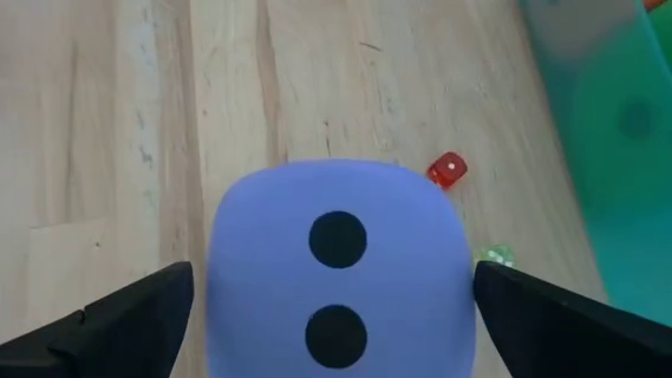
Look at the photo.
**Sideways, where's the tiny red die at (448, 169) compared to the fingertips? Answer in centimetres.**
6.3 to the right

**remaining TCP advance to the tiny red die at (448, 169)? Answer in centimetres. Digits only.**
8.7

